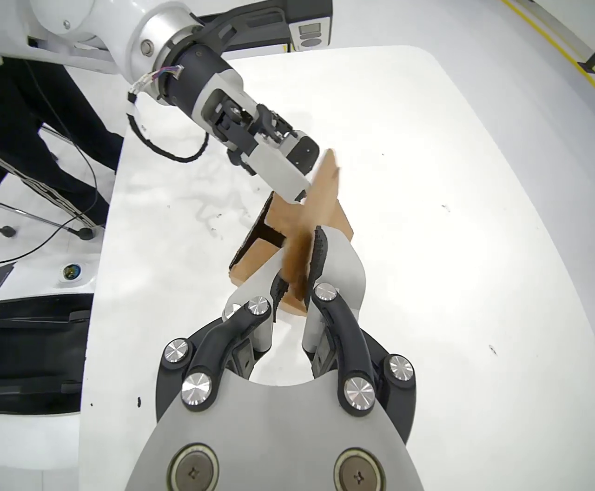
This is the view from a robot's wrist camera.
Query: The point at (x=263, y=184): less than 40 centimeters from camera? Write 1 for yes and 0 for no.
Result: 1
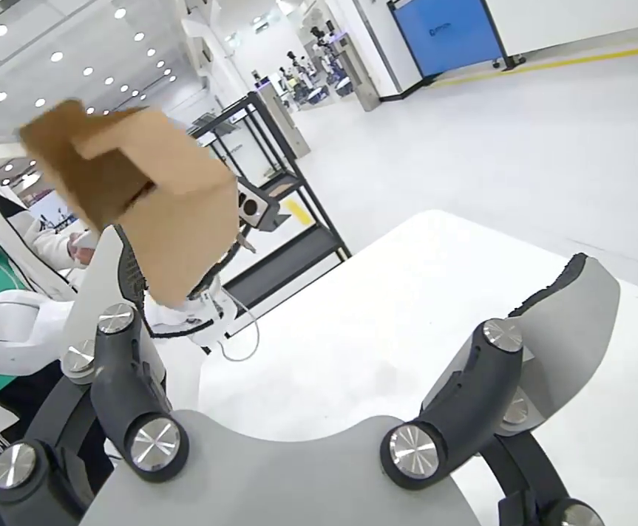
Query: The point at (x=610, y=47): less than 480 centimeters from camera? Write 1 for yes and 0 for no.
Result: 1
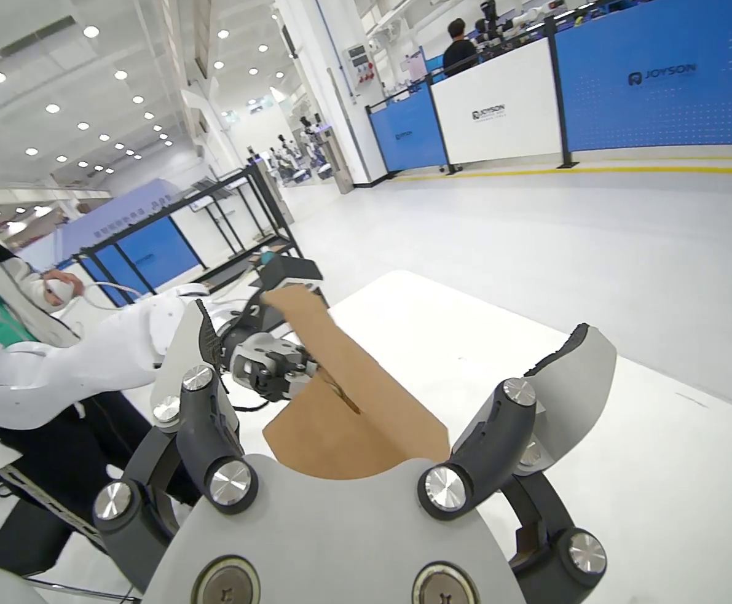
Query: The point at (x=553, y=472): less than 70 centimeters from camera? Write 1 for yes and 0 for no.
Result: 1
